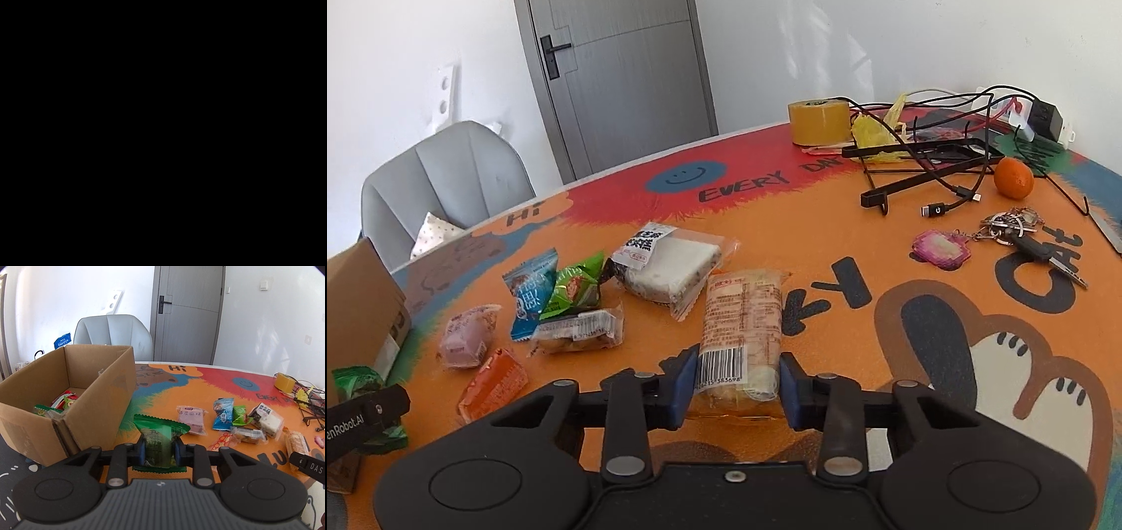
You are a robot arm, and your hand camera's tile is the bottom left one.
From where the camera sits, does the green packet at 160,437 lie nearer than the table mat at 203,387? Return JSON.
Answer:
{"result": true}
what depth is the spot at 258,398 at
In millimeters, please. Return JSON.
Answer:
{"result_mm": 339}
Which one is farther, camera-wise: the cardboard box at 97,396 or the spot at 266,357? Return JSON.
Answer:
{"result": "spot at 266,357"}
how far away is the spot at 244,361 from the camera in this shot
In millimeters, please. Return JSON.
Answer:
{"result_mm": 1210}
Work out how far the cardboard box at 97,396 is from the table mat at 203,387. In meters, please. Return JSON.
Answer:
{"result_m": 0.277}
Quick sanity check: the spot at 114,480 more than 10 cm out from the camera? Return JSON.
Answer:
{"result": false}
